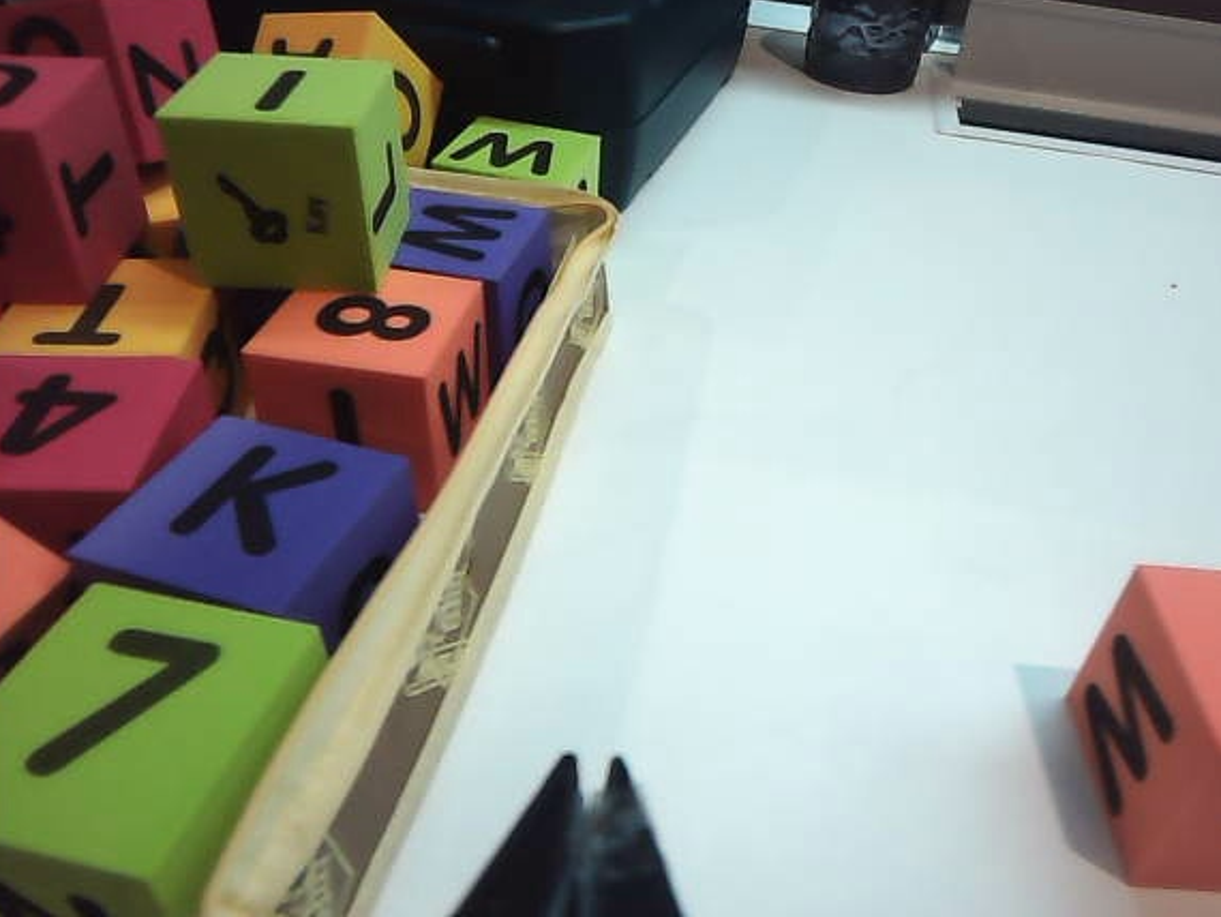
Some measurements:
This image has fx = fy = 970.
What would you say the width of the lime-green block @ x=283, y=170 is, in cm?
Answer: 6.6 cm.
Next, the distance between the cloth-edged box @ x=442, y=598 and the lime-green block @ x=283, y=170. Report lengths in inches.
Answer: 4.9 in.
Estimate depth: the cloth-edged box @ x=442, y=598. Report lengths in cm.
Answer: 21.2 cm.
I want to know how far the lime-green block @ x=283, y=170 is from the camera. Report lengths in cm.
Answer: 25.7 cm.
